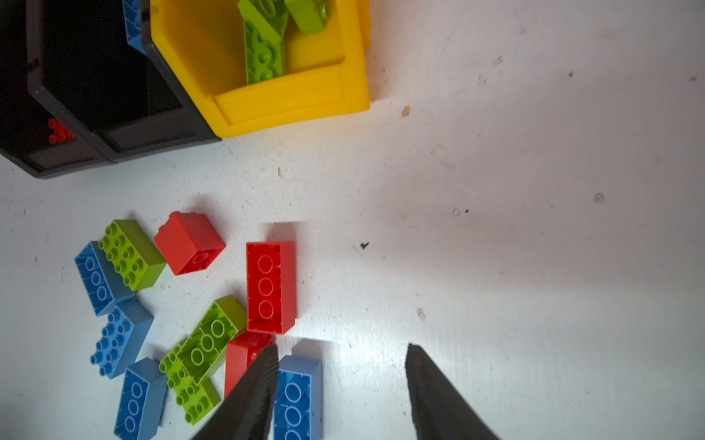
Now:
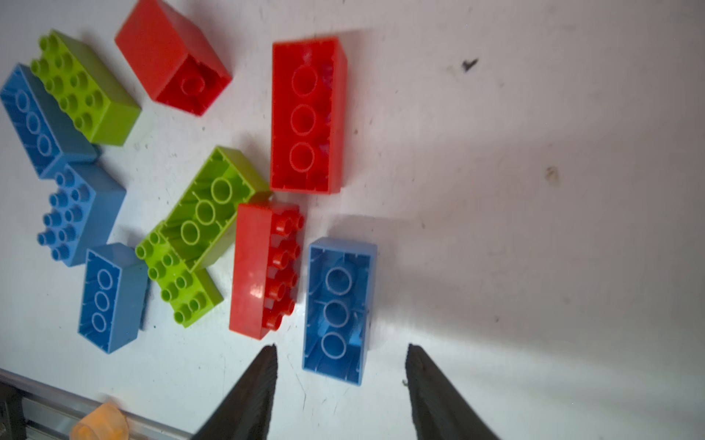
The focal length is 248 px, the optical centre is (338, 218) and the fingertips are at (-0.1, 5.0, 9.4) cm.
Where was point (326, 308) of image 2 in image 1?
[286, 412]
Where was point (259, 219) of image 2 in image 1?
[240, 353]
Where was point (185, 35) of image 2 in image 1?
[196, 236]
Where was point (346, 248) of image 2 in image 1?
[295, 370]
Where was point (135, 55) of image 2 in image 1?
[165, 249]
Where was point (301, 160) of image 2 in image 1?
[266, 311]
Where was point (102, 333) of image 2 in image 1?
[131, 433]
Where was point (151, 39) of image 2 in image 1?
[176, 241]
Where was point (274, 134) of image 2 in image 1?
[248, 296]
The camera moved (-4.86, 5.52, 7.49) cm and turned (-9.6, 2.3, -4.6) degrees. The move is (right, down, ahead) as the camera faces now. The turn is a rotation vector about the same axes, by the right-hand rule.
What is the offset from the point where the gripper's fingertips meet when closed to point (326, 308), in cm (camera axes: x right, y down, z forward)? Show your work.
In image 1: (286, 412)
Lens distortion: small
With the camera's turn undone = (286, 412) rotated by (9.6, -2.3, 4.6) degrees = (269, 349)
Disparity in x = 269 - 326 = -57 px
Pixels from centre = 269 - 338 = -69 px
Depth = (focal length × move right - pixels from centre × move ahead) / disparity = (248 × (-4.86) - (-69) × 7.49) / (-57) = (-1205.28 - (-516.81)) / (-57) = -688.47 / (-57) = 12.1 cm
Right of the camera ≈ -0.6 cm
Down from the camera ≈ 4.2 cm
Offset = (right, down, depth) - fingertips = (-0.6, 4.2, 12.1) - (-0.1, 5.0, 9.4) = (-0.5, -0.8, 2.7) cm
If I closed now, would that point be between the fingertips? no
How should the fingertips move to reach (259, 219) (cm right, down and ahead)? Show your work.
In image 1: (240, 353)
Lens distortion: small, but non-square pixels can throw off triangulation
Estimated depth ≈ 11.7 cm
Right of the camera = (x - centre x) × depth / focal length = (259 - 338) × 11.7 / 248 = -3.7 cm
Down from the camera = (y - centre y) × depth / focal length = (219 - 218) × 11.7 / 248 = 0.0 cm
Offset = (right, down, depth) - fingertips = (-3.7, 0.0, 11.7) - (-0.1, 5.0, 9.4) = (-3.6, -5.0, 2.3) cm
If I closed now, would that point be between the fingertips? no
